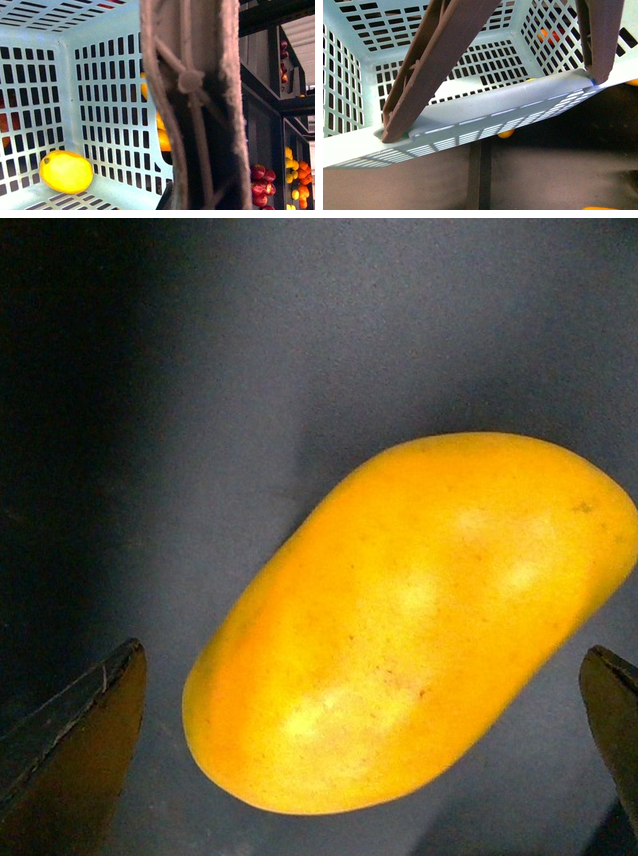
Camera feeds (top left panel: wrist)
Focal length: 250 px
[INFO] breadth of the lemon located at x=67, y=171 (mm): 67
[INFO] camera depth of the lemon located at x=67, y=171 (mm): 316
